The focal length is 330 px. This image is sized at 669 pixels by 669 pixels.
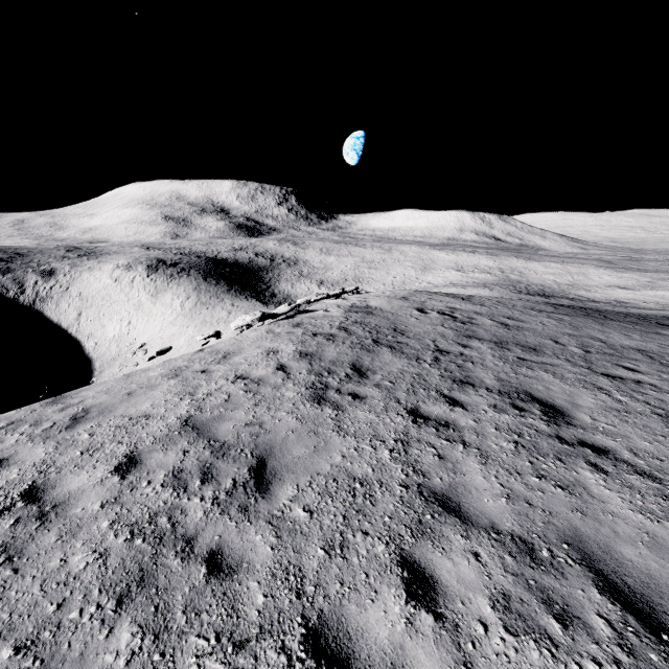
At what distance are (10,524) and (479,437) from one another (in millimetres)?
6417

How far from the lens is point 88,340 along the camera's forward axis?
2357 inches

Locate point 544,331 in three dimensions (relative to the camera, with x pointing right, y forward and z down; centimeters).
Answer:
(773, 1234, -10)

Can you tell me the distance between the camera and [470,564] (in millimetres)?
3463

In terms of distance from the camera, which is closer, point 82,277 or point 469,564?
point 469,564

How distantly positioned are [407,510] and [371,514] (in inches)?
17.8

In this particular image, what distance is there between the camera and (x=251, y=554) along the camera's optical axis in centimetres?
351

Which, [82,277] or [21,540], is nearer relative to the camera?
[21,540]

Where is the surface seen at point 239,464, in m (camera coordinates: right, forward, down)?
(-1.38, 4.87, 1.89)

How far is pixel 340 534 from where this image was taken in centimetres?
377

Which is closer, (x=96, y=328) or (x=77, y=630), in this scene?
(x=77, y=630)

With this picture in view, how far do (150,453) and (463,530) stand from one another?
447cm

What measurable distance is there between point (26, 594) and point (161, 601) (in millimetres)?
1252

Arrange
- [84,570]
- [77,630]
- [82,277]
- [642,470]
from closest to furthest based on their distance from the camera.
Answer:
[77,630]
[84,570]
[642,470]
[82,277]

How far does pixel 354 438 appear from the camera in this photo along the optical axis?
5562 millimetres

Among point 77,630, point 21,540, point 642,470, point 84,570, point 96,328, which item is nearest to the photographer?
point 77,630

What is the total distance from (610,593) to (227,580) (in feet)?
12.1

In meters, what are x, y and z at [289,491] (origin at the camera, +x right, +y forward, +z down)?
(-0.60, 4.38, 2.06)

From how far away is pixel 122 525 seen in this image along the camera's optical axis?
12.4ft

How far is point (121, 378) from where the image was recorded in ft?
27.6

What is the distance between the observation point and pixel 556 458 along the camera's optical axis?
204 inches

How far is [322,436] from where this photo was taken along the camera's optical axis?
559 cm

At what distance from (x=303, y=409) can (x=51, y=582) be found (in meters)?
3.99
